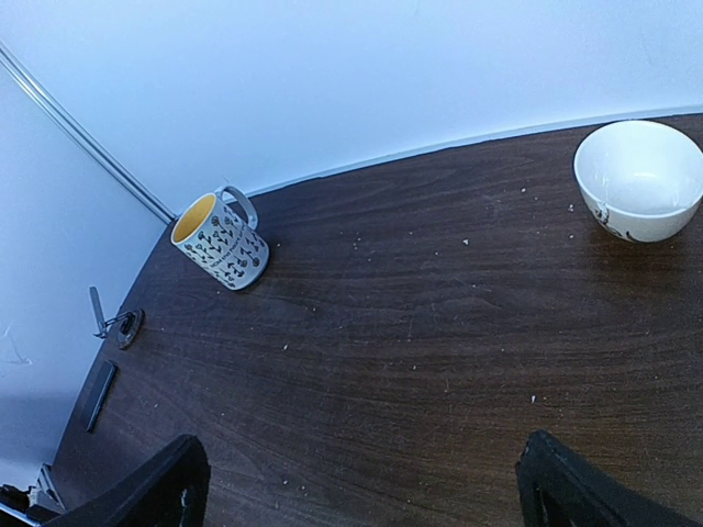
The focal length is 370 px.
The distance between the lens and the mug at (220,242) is 452mm.
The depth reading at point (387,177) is 499mm.
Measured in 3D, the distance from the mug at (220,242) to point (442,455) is 355mm.
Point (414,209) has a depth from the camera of 432mm.
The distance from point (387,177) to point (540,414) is 362mm.
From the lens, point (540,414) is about 232mm away.
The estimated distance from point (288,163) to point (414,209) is 290mm.
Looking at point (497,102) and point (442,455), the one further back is point (497,102).
